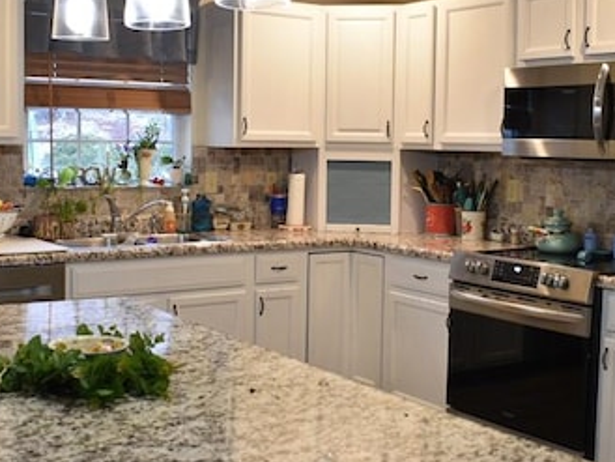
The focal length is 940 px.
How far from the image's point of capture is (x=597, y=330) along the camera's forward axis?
3.61 m

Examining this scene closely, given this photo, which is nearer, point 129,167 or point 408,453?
point 408,453

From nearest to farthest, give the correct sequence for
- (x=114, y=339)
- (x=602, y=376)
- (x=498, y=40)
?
(x=114, y=339) < (x=602, y=376) < (x=498, y=40)

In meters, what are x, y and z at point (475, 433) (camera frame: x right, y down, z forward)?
(0.31, 0.37, 1.72)

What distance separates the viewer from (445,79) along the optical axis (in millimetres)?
4655

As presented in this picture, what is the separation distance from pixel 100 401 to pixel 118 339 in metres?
0.31

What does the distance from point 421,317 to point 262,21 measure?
1712mm

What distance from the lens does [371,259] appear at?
4748 mm

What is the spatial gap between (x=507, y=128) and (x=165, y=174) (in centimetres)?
190

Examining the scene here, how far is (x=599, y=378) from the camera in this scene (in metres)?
3.62

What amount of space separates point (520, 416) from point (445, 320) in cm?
61

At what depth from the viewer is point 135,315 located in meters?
2.71

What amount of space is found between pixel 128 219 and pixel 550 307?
227cm

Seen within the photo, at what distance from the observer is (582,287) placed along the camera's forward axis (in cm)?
363

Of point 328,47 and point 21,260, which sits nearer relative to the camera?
point 21,260

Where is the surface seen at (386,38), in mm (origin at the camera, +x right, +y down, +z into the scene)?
(413, -1011, 4926)

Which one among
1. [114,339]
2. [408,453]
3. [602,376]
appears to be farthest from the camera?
[602,376]

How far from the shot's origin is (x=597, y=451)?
12.0 feet

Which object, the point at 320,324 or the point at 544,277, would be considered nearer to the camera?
the point at 544,277

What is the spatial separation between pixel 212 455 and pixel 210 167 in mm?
3728

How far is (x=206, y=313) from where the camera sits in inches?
176

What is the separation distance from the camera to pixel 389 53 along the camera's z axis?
4923 mm

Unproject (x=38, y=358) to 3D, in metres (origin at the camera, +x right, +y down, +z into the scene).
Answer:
(-0.54, 0.26, 1.93)
